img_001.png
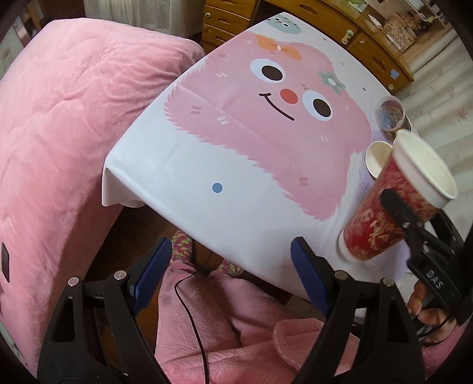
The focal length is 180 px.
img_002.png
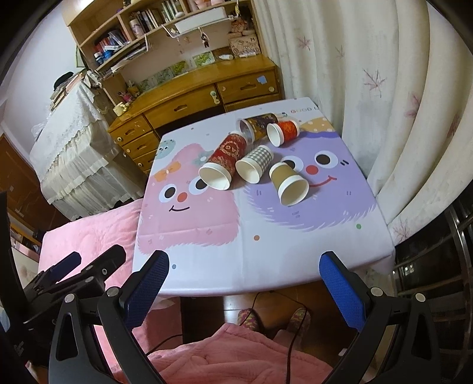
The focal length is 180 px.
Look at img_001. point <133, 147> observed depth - 0.228 metres.
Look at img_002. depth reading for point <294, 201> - 0.449 metres.
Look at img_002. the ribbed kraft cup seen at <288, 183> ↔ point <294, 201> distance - 0.068 metres.
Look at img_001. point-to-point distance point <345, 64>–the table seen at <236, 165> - 0.488 metres.
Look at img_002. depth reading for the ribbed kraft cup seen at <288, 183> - 0.402 metres.
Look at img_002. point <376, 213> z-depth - 0.375 metres.
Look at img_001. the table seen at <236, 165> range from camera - 0.249 metres.
